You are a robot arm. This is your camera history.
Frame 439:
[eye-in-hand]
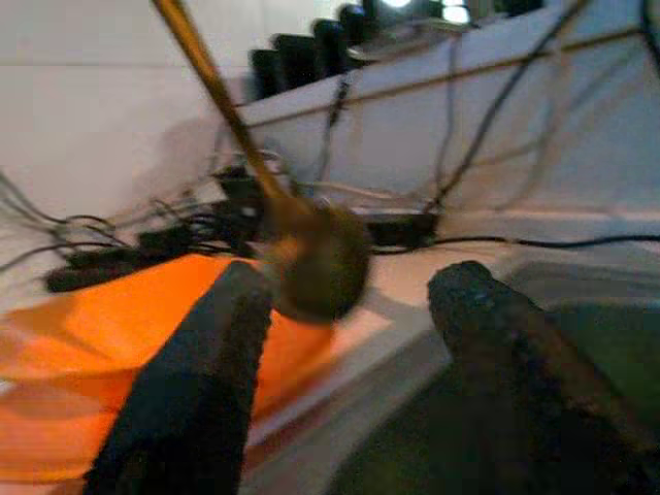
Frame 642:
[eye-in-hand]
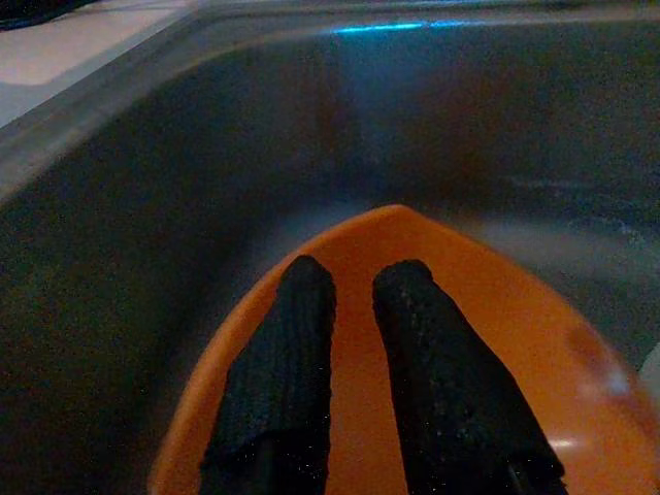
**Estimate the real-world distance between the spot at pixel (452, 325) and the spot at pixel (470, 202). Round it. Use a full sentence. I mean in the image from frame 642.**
The straight-line distance between the spot at pixel (452, 325) and the spot at pixel (470, 202) is 10 inches.

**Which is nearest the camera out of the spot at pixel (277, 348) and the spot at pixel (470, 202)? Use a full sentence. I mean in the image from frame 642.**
Of the spot at pixel (277, 348) and the spot at pixel (470, 202), the camera is closer to the spot at pixel (277, 348).

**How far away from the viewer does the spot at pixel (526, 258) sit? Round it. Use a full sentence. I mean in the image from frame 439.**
The camera depth at the spot at pixel (526, 258) is 16 inches.

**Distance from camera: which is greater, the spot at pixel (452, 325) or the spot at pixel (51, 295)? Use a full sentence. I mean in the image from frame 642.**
Comparing the spot at pixel (51, 295) and the spot at pixel (452, 325), the more distant object is the spot at pixel (51, 295).

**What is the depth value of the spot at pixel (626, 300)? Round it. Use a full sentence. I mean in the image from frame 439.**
The estimated depth of the spot at pixel (626, 300) from the camera is 12 inches.

